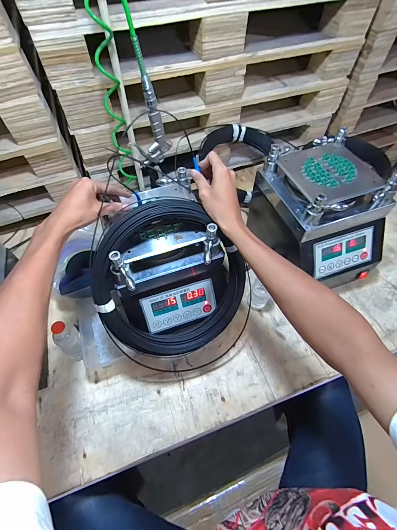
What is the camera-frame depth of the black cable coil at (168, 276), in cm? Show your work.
Opposite edges: (167, 198), (168, 358)
True span across the view ≈ 31.3 cm
Span in the image = sqrt((168 - 167)^2 + (358 - 198)^2) = 160 px
Focal length ≈ 260 px
Depth = focal length * true span / span in the image = 260 * 31.3 / 160 = 50.9 cm
